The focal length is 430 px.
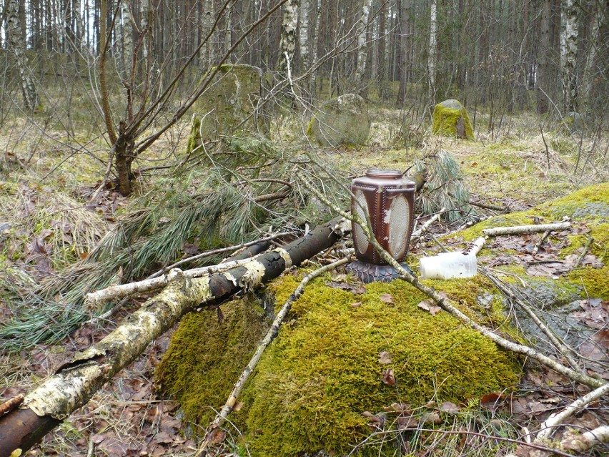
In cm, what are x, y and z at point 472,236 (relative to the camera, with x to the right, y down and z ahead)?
(131, 6, 334)

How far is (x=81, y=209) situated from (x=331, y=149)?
15.5 ft

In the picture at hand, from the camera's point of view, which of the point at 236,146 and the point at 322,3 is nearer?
the point at 236,146

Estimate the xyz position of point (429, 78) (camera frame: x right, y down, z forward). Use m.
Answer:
(3.30, -3.98, 11.29)

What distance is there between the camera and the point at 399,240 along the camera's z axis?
2537mm

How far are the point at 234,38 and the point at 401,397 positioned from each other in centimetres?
1508

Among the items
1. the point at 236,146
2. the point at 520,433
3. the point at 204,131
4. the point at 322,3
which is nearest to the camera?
the point at 520,433

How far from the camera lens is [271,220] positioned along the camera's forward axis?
3.59 m

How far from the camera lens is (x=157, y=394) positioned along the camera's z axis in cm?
263

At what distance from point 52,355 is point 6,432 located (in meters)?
1.86

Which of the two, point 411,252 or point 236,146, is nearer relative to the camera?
point 411,252

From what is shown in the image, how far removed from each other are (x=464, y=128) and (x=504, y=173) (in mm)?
3443

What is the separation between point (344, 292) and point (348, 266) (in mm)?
328

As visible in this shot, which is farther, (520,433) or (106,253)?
(106,253)

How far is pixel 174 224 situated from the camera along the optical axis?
11.6ft

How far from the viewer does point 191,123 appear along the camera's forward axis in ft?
21.4

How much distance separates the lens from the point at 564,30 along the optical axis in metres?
11.5

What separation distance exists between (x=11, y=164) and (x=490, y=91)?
388 inches

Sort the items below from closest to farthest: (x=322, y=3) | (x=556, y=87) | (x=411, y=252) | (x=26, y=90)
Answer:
(x=411, y=252), (x=26, y=90), (x=556, y=87), (x=322, y=3)

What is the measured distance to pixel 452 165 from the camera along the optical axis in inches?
198

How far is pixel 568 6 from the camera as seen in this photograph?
10.5 meters

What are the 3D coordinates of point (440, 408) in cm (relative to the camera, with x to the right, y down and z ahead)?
(56, 73, 174)

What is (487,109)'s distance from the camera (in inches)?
669
